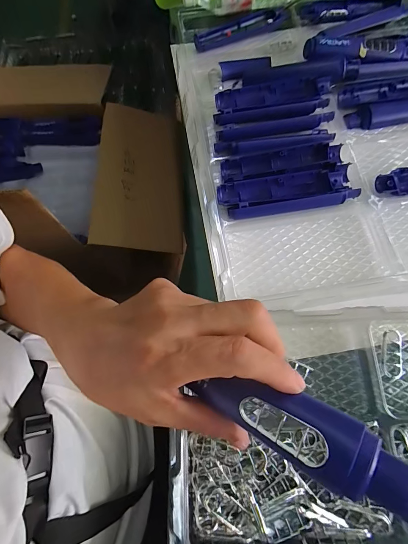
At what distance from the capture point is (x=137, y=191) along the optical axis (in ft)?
2.433

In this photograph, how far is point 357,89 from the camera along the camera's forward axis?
46.3 cm

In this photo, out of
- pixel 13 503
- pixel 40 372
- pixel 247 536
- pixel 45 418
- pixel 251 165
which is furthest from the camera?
pixel 251 165

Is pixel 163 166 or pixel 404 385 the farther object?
pixel 163 166

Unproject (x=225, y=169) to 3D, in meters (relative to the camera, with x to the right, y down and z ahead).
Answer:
(0.031, -0.146, 0.422)

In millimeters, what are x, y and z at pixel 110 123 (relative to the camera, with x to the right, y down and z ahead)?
(-215, -341, 681)

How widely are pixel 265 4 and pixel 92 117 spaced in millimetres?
418

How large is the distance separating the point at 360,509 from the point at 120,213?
0.723 metres

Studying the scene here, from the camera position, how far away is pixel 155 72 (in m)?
0.905

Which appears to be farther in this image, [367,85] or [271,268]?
[367,85]

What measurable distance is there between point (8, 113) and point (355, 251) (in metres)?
0.823

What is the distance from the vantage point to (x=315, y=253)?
1.269ft

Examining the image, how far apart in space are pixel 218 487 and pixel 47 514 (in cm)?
16.1

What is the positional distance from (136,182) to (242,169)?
1.252ft

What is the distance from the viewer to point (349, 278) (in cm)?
37.0

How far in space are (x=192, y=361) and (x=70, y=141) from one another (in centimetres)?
70.0

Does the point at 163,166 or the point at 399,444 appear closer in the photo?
the point at 399,444

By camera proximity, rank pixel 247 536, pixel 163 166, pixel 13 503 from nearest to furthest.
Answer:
pixel 13 503, pixel 247 536, pixel 163 166

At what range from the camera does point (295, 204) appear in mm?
384

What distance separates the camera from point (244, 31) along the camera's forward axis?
525mm

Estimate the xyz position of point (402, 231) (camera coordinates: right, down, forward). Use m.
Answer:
(0.259, -0.053, 0.388)

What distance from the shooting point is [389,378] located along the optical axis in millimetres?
326

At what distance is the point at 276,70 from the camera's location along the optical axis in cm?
46.7
